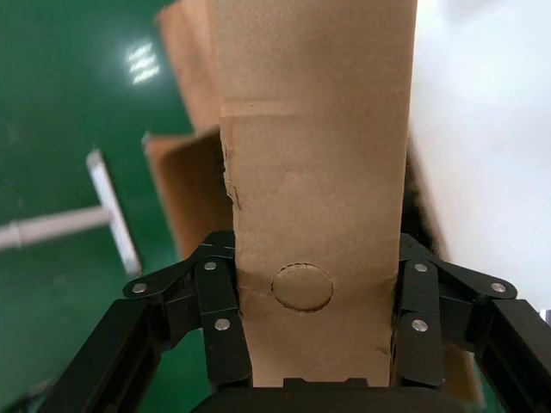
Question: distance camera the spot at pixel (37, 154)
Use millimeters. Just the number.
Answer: 1393

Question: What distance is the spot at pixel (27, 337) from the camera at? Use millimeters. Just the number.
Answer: 1637

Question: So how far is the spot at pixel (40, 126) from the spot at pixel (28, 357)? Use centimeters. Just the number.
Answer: 105.8

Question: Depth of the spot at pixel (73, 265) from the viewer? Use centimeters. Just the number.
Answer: 145.4

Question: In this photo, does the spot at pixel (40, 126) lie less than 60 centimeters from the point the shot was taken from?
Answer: no

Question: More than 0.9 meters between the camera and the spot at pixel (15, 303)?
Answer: yes

